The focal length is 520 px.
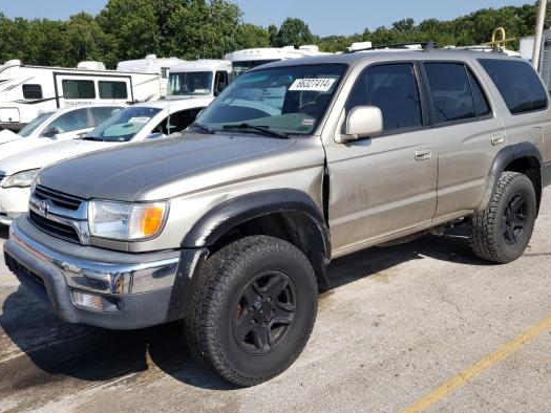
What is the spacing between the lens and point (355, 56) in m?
3.89

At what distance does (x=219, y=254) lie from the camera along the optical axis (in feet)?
9.44

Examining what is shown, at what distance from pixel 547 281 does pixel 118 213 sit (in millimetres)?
3776

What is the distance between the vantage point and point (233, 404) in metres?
2.91

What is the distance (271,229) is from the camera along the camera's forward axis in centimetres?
337

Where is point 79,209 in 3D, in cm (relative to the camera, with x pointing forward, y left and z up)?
(286, 108, -1)

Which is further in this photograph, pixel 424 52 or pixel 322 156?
pixel 424 52

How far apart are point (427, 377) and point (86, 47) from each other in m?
49.6

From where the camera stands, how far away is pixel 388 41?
7318cm

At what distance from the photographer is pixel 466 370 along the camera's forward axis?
3167 mm

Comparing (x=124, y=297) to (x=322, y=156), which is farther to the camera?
(x=322, y=156)

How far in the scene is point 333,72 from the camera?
376cm

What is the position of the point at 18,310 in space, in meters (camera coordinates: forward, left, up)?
(4.28, 2.13, -0.87)

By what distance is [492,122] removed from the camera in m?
4.62

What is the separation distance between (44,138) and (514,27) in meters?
70.7

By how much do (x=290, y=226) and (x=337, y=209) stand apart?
0.36 metres

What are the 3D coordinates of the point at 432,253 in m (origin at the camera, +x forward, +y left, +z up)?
(5.48, -1.65, -0.49)

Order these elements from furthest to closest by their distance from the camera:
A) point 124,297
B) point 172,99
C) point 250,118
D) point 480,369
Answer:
1. point 172,99
2. point 250,118
3. point 480,369
4. point 124,297

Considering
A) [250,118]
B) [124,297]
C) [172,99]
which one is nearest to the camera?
[124,297]

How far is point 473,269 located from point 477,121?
141cm

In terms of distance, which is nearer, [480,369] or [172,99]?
[480,369]

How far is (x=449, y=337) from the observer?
3.61 m

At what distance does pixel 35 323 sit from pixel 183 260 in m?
2.04
